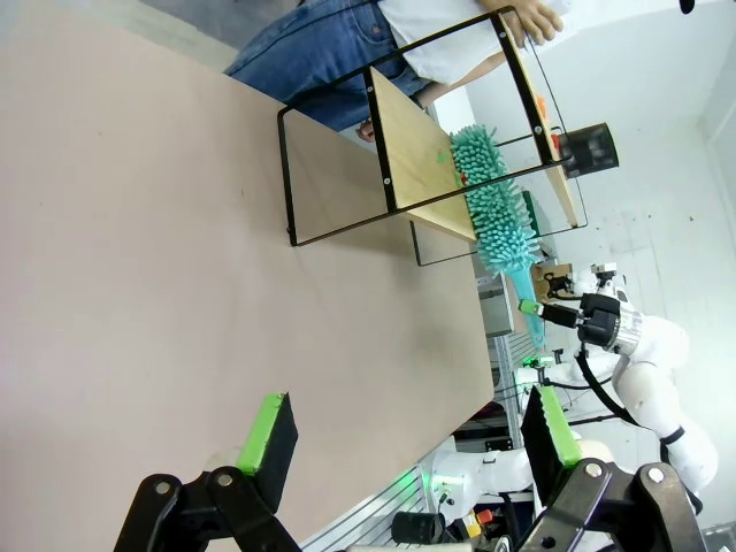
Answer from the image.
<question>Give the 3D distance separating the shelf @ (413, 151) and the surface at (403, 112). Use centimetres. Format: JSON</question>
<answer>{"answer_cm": 5.9}</answer>
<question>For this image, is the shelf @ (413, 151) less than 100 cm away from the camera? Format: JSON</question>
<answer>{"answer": true}</answer>
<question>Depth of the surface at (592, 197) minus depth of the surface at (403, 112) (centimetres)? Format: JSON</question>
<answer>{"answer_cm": 262.5}</answer>
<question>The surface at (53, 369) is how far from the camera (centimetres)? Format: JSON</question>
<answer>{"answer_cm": 25.2}</answer>
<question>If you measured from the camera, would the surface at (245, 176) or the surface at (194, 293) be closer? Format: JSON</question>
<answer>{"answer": "surface at (194, 293)"}</answer>
